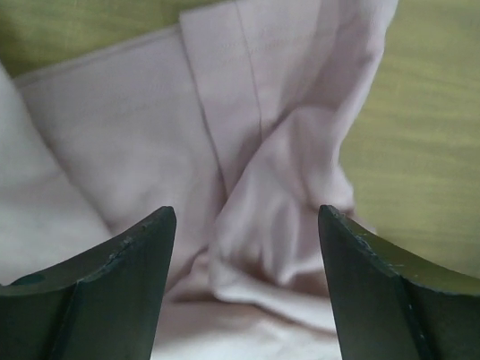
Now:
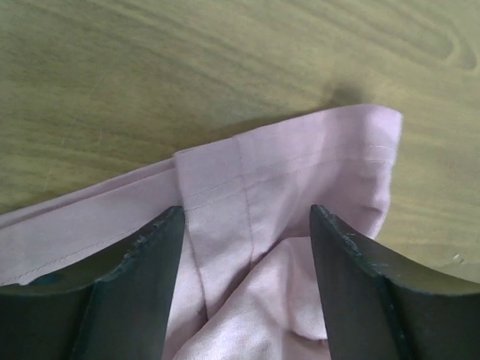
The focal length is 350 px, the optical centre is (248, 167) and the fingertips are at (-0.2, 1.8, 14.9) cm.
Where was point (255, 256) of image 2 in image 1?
[265, 123]
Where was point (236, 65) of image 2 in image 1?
out of view
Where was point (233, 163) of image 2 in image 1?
[235, 28]
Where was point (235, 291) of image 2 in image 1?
[250, 162]
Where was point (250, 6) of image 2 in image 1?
out of view
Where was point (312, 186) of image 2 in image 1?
[315, 54]
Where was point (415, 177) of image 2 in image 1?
[434, 41]
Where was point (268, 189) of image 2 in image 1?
[271, 55]
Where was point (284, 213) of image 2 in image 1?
[289, 80]
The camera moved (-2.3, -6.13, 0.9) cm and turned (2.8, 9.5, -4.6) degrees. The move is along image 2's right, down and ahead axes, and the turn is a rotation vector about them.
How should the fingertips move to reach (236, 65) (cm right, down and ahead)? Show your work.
Match in image 1: out of view, so can't triangulate
Estimated depth ≈ 15.1 cm
Right of the camera = (x − centre x) × depth ÷ focal length = (236 − 248) × 15.1 ÷ 350 = -0.5 cm
Down from the camera = (y − centre y) × depth ÷ focal length = (65 − 167) × 15.1 ÷ 350 = -4.4 cm
From the fingertips = (right, down, depth) − fingertips = (-0.5, -4.4, 15.1) − (-0.2, 1.8, 14.9) = (-0.3, -6.2, 0.2) cm
Between the fingers? no
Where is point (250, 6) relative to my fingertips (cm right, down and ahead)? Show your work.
Match in image 1: out of view, so can't triangulate
Estimated depth ≈ 14.8 cm
Right of the camera = (x − centre x) × depth ÷ focal length = (250 − 248) × 14.8 ÷ 350 = 0.1 cm
Down from the camera = (y − centre y) × depth ÷ focal length = (6 − 167) × 14.8 ÷ 350 = -6.8 cm
From the fingertips = (right, down, depth) − fingertips = (0.1, -6.8, 14.8) − (-0.2, 1.8, 14.9) = (0.3, -8.6, -0.1) cm
Between the fingers? no
